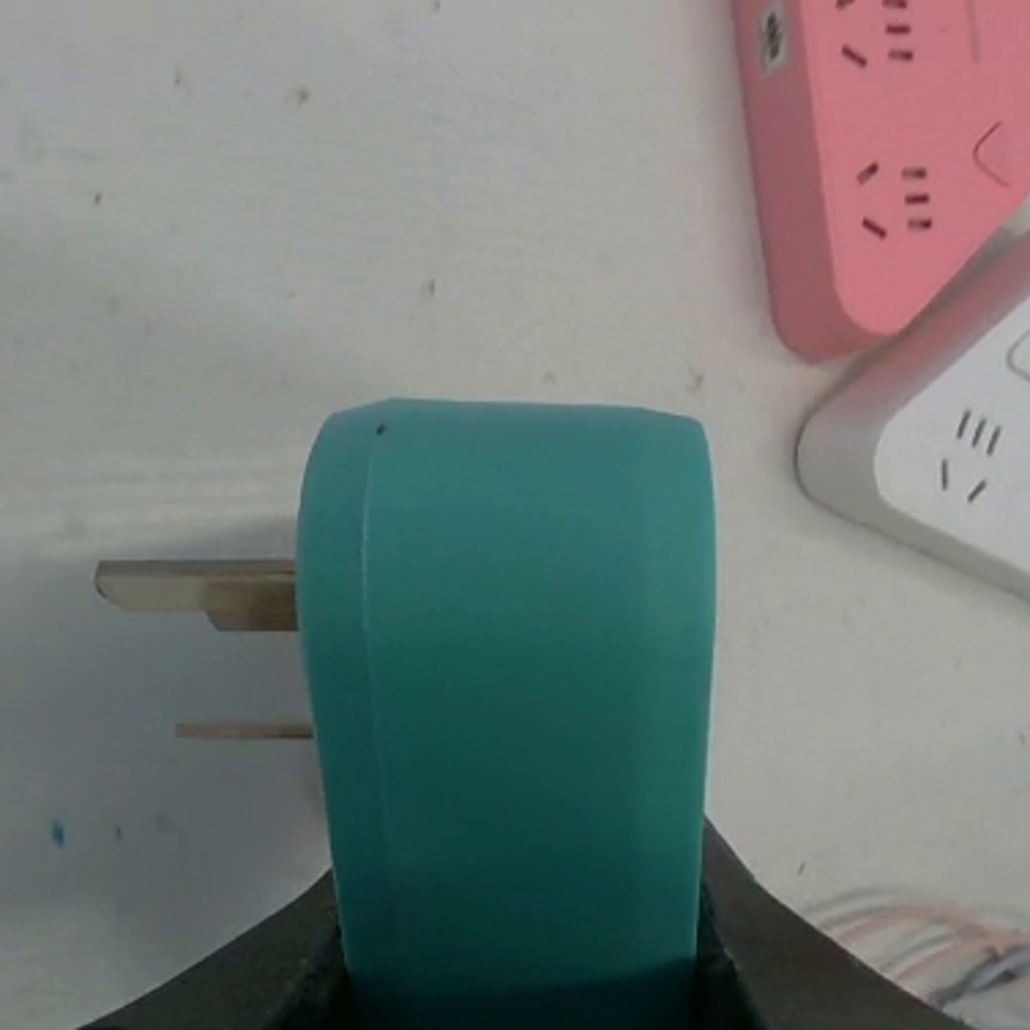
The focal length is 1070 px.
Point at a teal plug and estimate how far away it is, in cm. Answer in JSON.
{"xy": [504, 591], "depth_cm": 8.1}
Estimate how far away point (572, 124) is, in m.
0.253
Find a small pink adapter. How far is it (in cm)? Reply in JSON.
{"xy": [911, 99], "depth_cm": 26.6}
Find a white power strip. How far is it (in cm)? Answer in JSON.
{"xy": [1009, 441], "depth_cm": 28.8}
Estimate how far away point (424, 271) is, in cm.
23.4
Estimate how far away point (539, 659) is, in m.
0.083
